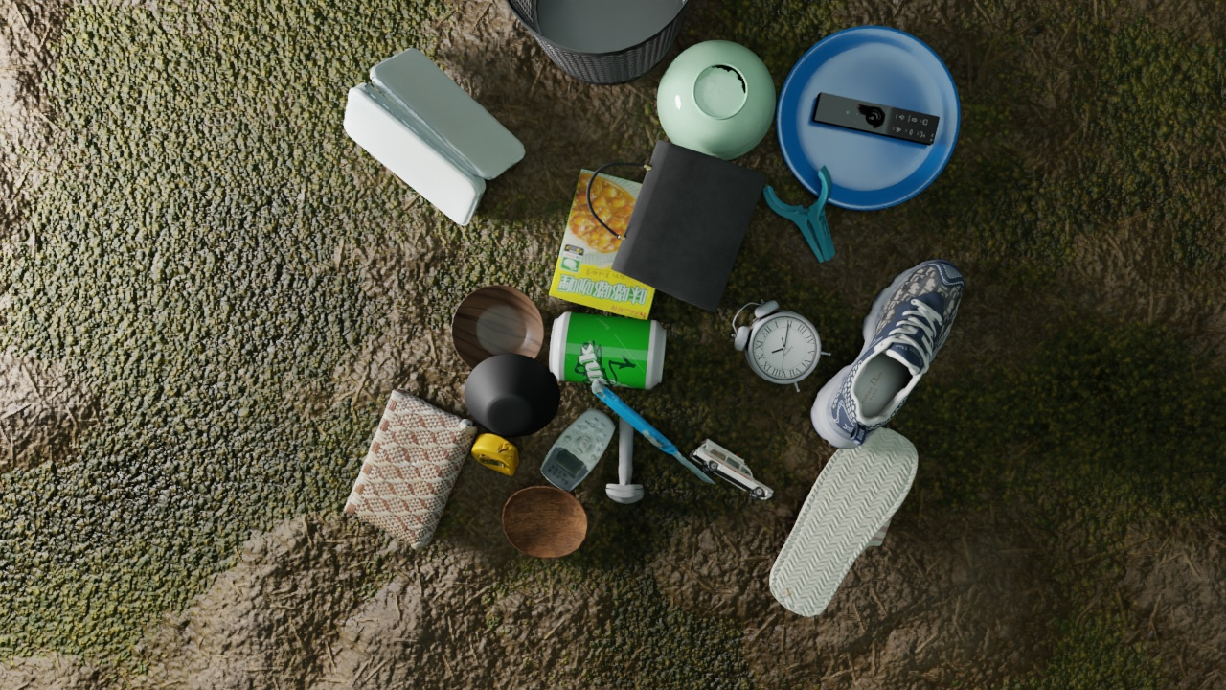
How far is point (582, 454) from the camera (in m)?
1.134
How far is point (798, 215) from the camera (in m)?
1.086
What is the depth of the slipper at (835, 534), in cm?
112.2
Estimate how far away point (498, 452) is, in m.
1.121
